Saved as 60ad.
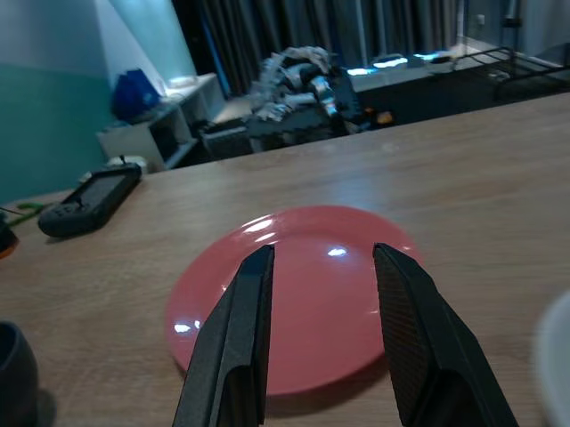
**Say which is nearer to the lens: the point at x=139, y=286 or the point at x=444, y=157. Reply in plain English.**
The point at x=139, y=286 is nearer.

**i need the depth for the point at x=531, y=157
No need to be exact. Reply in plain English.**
That's 0.41 meters.

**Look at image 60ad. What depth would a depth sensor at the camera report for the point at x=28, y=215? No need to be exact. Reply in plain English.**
0.64 meters.

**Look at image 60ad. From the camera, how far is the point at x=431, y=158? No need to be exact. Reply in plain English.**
0.47 meters from the camera.

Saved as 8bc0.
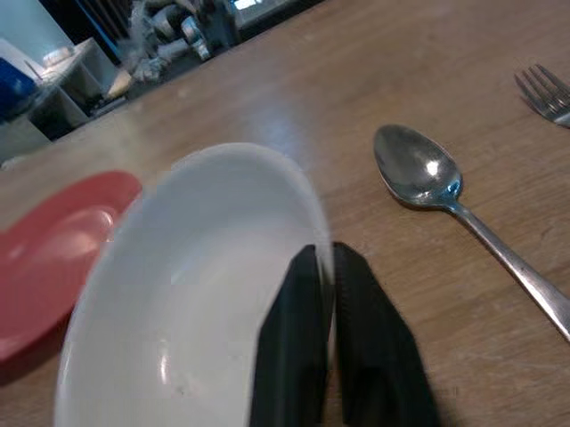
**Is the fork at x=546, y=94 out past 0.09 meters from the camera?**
Yes

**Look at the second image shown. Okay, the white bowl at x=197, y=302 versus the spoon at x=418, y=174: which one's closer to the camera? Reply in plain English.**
That's the white bowl.

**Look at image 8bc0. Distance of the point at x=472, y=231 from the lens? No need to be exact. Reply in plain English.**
About 0.17 meters from the camera.

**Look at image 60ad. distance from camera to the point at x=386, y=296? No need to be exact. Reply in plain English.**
That's 0.10 meters.

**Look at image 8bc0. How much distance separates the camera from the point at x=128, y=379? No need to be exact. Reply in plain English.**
I'd estimate 0.16 meters.

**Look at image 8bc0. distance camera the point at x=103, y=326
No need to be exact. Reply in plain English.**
Close to 0.17 meters.

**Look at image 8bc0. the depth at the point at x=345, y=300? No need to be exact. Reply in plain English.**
About 0.08 meters.

